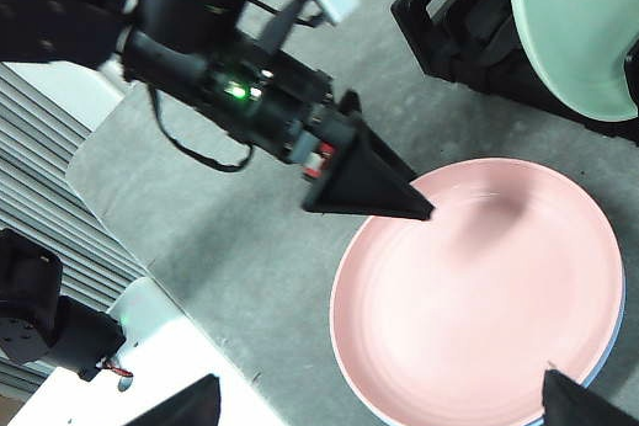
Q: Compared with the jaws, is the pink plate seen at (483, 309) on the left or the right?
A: right
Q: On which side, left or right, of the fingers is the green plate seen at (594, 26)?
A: right
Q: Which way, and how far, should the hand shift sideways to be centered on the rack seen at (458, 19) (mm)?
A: right by 64
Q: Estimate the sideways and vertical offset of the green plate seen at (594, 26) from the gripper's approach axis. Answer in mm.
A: right by 139, up by 81
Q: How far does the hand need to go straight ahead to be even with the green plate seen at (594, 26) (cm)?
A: 29.1
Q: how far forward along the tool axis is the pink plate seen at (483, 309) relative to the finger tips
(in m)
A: 0.240
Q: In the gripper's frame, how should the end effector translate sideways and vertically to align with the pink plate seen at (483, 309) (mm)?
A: right by 70, down by 101
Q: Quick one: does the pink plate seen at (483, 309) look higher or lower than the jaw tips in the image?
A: higher
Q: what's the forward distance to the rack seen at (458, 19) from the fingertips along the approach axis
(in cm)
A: 40.1
